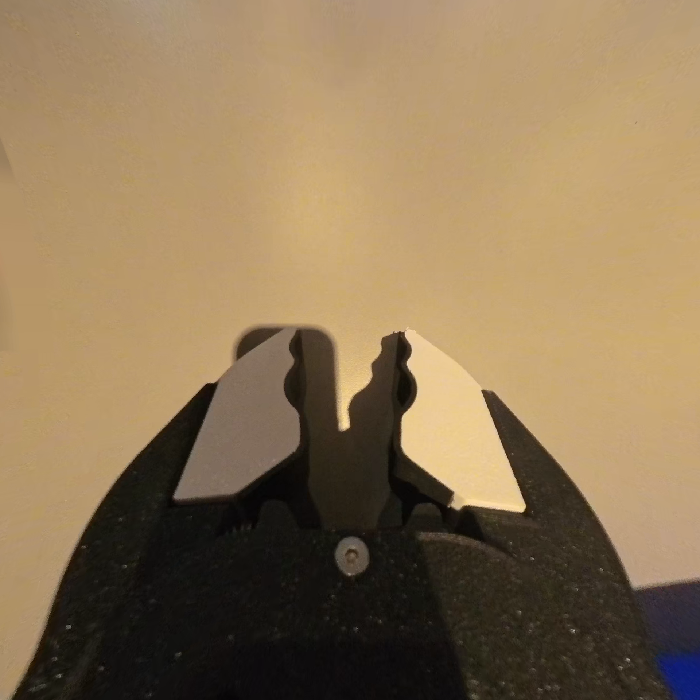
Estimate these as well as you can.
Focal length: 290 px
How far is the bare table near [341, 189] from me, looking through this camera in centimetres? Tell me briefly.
Close to 16.6 cm.
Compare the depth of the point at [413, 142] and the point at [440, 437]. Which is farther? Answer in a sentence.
The farther one is the point at [413, 142].
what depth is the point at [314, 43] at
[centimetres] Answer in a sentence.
It's about 18.4 cm away.
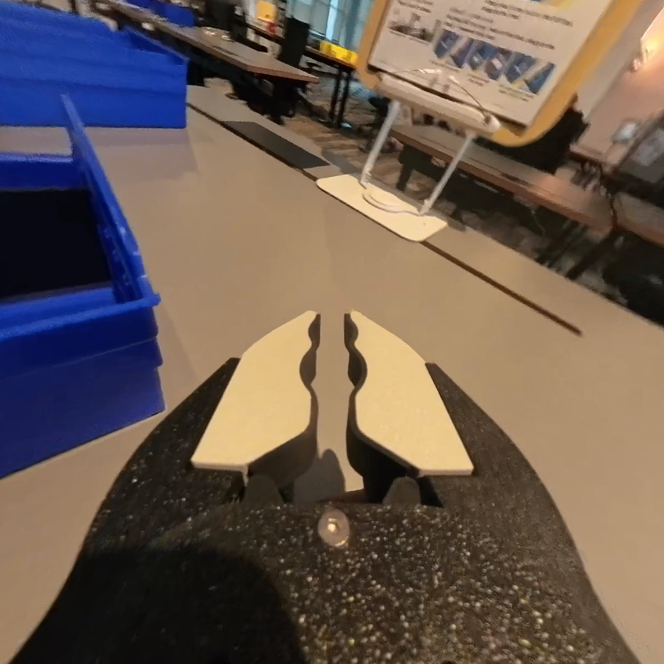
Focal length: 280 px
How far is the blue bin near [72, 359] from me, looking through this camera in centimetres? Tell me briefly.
Close to 11.5 cm.
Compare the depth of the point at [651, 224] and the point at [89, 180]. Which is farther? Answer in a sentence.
The farther one is the point at [651, 224].
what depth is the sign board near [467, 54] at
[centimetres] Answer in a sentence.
It's about 40.1 cm away.
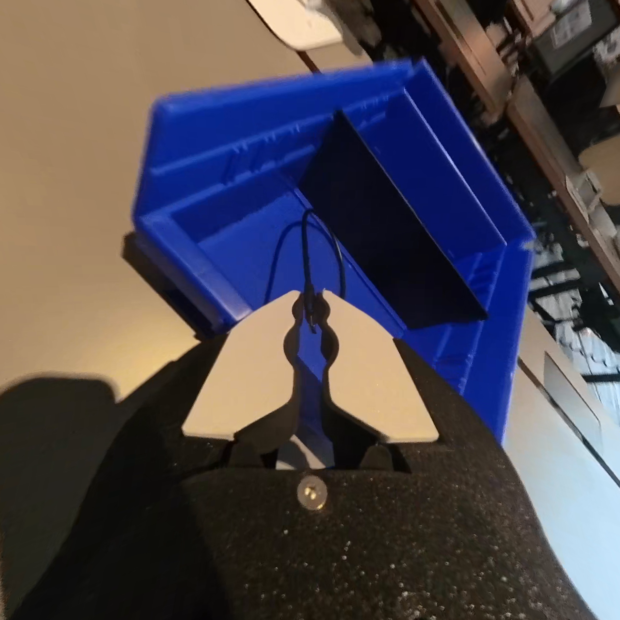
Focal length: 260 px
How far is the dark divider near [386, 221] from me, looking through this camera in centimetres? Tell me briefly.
Close to 21.4 cm.
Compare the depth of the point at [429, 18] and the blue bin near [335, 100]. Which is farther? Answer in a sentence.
The farther one is the point at [429, 18].
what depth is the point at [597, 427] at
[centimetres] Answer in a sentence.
It's about 58.6 cm away.
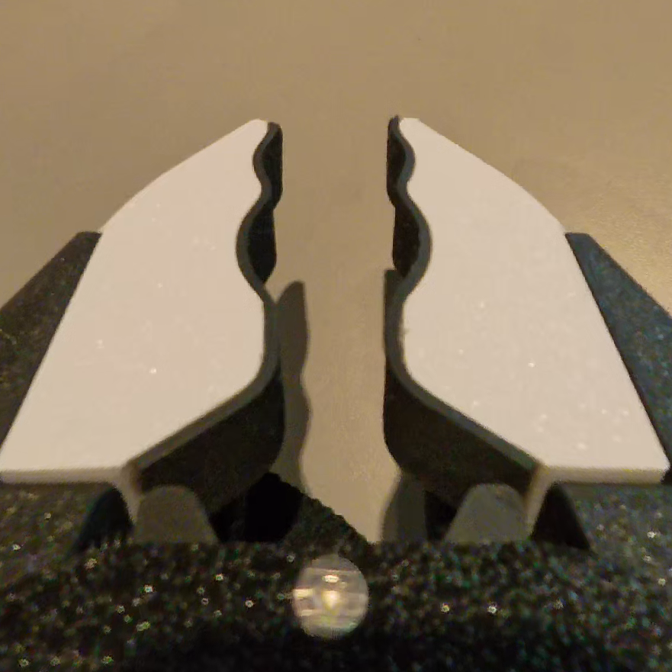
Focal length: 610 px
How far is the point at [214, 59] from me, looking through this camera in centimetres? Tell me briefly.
Close to 23.3 cm.
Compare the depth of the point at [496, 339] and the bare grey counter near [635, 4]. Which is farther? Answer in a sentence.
The farther one is the bare grey counter near [635, 4].
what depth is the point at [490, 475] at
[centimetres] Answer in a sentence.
It's about 7.2 cm away.
